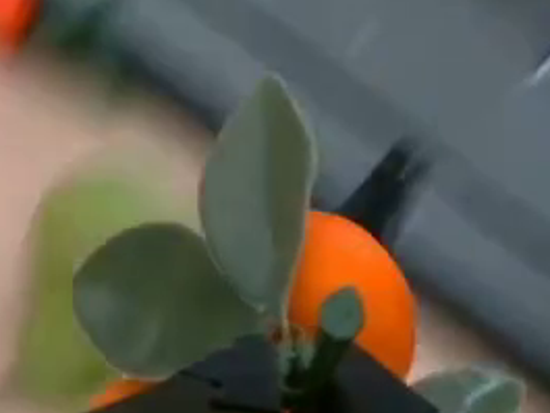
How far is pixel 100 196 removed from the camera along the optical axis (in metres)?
0.29

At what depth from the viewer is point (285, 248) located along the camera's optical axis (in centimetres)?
10.9

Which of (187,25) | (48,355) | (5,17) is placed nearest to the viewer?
(48,355)

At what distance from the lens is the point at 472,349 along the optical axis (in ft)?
1.41

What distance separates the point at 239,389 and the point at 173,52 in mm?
377

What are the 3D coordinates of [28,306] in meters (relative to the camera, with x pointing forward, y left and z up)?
(0.293, 0.113, -0.045)

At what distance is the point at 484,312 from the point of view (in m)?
0.44

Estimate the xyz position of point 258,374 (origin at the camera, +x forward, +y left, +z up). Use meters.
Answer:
(0.085, 0.002, -0.022)

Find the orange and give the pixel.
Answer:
(360, 252)

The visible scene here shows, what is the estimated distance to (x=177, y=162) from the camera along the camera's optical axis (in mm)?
387

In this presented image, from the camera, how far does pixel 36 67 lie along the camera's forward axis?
1.212 ft

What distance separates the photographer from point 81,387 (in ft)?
0.84

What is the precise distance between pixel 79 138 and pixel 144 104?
0.05 meters

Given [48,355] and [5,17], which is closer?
[48,355]

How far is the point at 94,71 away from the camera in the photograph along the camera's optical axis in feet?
1.28

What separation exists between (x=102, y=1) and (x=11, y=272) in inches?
7.78

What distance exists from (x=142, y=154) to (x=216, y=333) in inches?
10.74
